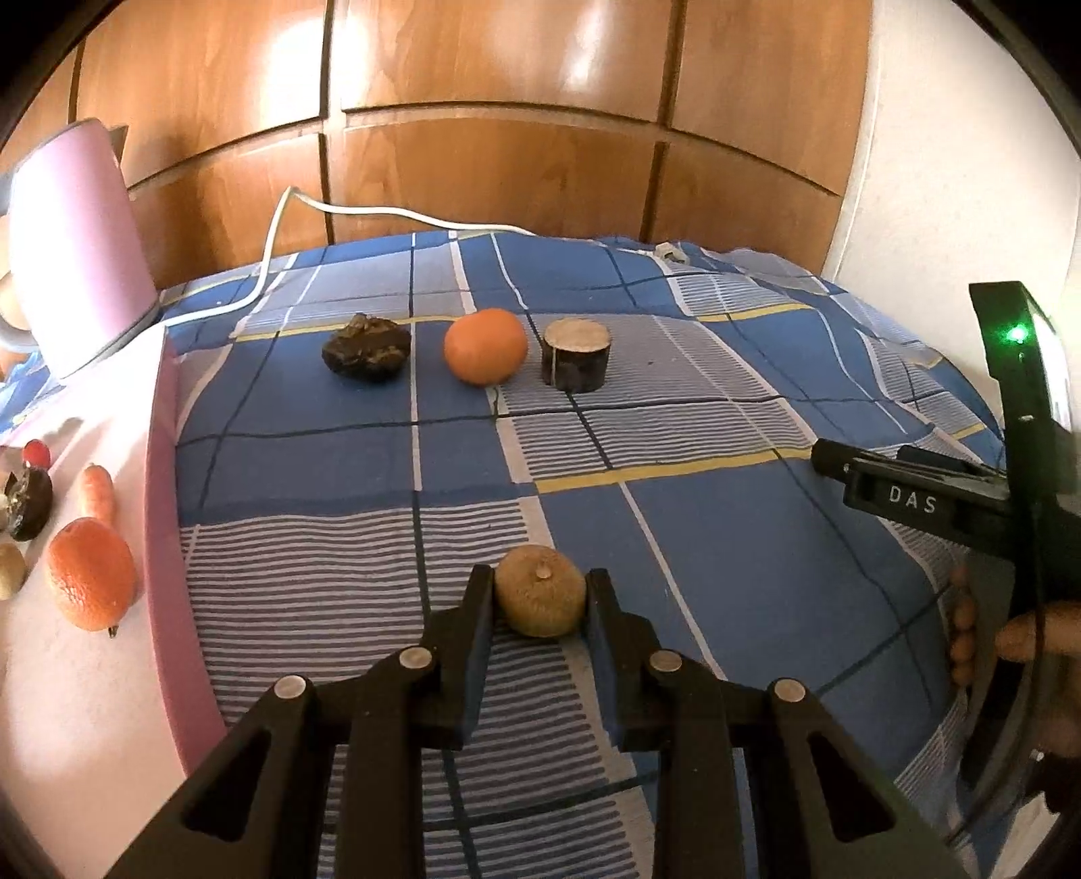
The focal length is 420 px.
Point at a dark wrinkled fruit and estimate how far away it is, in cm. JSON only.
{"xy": [369, 349], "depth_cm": 18.3}
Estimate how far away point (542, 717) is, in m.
0.092
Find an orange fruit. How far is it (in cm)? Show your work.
Location: (486, 346)
Endpoints: (446, 362), (525, 334)
Size in the image = √((525 − 446)² + (362 − 334)²) = 84 px
Actual size ≈ 3.9 cm
Distance from the camera = focal length × actual size ÷ size in the image = 420 × 3.9 ÷ 84 = 19.5 cm
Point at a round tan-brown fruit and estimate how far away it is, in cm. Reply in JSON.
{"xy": [538, 584], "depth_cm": 10.4}
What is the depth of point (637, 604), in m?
0.121
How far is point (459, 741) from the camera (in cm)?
6.1
